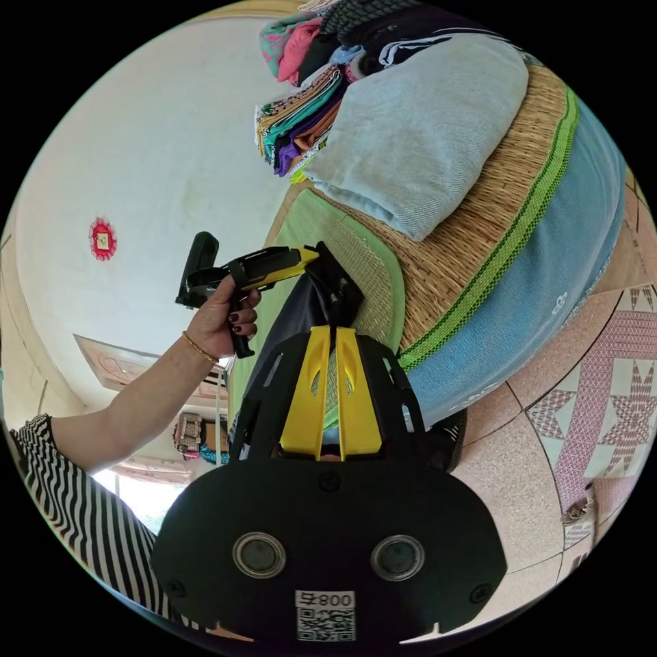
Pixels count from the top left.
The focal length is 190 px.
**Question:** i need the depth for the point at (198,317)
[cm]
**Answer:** About 20.5 cm

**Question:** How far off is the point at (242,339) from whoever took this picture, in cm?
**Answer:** About 23.4 cm

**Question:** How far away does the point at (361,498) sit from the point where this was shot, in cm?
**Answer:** About 4.0 cm

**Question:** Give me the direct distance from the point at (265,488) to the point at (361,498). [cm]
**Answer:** About 2.6 cm

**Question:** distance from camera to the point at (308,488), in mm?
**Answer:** About 42 mm

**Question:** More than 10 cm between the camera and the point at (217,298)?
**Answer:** Yes

